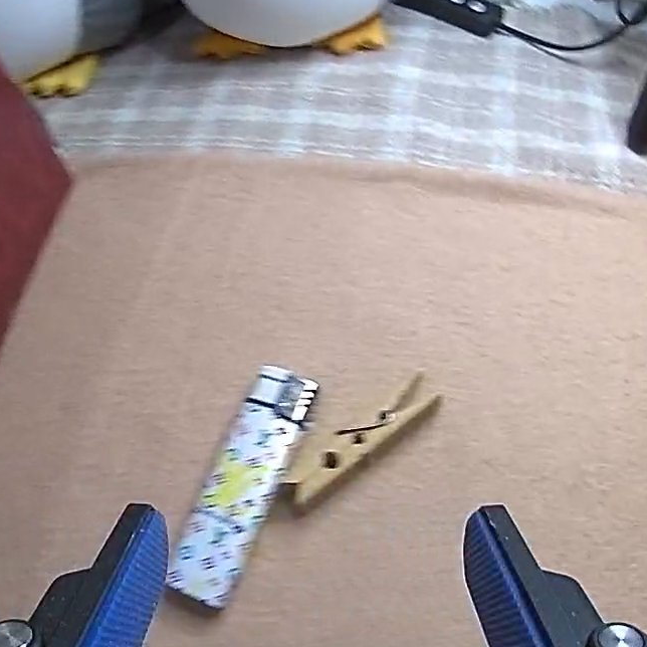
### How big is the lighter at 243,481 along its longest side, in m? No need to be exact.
0.08 meters

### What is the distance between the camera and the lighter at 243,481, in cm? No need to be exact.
19 centimeters

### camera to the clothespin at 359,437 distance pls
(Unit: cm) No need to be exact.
20 centimeters

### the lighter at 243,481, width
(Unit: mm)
24 millimeters

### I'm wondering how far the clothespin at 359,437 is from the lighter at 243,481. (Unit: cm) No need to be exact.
4 centimeters

